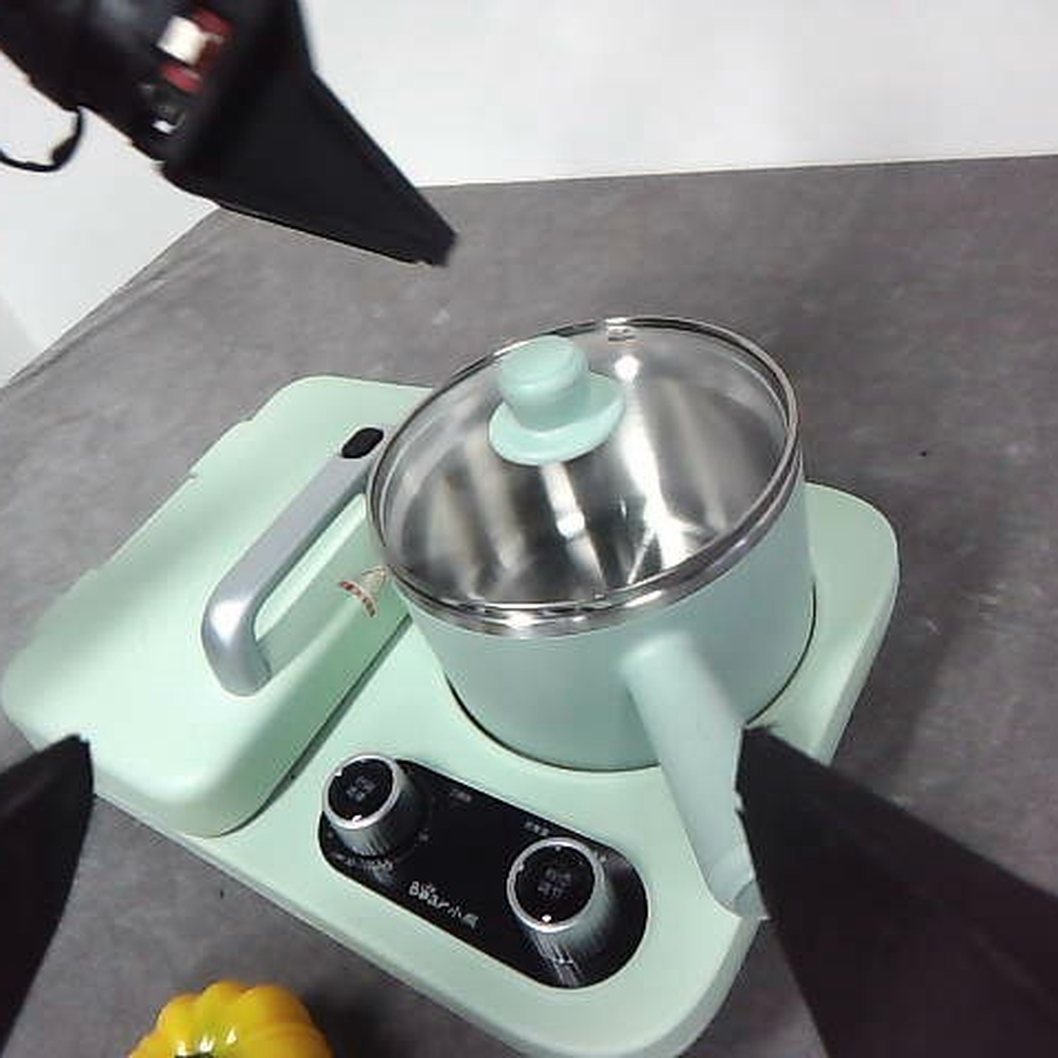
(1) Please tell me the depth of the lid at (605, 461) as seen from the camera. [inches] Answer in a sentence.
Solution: Along the camera's viewing axis, the lid at (605, 461) is 13.6 inches out.
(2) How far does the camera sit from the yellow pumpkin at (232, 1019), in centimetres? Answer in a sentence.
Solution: From where the picture was taken, the yellow pumpkin at (232, 1019) is about 35.3 centimetres away.
